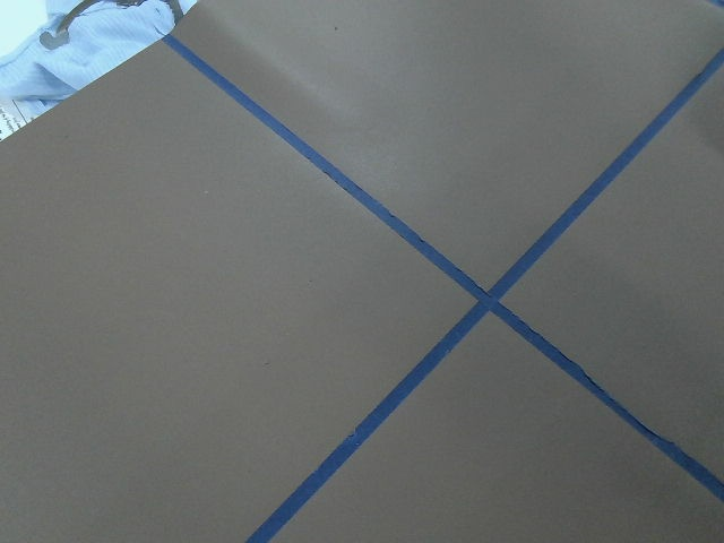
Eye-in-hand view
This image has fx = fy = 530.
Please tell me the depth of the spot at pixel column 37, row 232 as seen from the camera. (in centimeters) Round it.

42

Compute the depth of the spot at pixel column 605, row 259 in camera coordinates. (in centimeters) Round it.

39

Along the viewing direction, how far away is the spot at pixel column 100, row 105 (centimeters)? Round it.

48

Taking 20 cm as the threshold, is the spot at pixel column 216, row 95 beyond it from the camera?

yes

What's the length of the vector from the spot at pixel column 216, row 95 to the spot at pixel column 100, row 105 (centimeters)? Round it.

11

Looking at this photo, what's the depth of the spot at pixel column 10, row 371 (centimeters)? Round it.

37

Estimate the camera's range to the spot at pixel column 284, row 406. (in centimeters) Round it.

35

